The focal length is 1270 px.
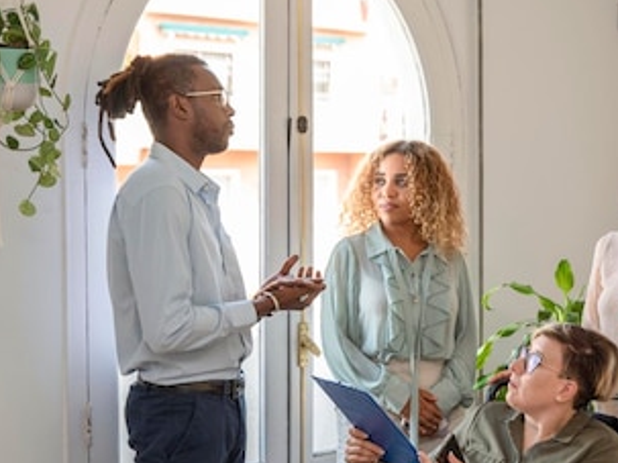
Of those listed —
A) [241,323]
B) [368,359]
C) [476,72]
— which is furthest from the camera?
[476,72]

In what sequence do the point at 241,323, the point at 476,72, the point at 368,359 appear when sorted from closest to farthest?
the point at 241,323, the point at 368,359, the point at 476,72

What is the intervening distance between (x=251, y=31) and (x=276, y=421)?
1053mm

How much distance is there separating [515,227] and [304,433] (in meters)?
1.06

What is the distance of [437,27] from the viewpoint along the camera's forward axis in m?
3.87

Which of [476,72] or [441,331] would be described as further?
[476,72]

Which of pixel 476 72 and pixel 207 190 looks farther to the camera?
pixel 476 72

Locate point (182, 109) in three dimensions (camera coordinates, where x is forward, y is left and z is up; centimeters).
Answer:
(295, 29, 28)

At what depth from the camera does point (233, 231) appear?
344 cm

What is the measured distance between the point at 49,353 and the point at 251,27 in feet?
3.39

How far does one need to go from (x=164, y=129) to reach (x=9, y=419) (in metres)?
0.77

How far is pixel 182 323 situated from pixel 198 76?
582 mm

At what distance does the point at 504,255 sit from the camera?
4076 mm

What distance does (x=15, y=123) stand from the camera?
297 centimetres

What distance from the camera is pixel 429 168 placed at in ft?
11.1

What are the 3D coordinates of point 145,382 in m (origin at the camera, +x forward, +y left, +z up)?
(2.90, 0.37, -0.34)

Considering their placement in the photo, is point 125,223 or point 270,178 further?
point 270,178

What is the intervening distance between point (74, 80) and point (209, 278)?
62 centimetres

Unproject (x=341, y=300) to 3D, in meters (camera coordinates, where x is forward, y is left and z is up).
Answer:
(3.37, -0.09, -0.18)

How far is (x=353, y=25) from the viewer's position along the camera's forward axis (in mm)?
3714

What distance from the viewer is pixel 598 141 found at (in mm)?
4360

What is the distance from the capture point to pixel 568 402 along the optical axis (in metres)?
2.85

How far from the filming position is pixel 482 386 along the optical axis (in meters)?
3.41
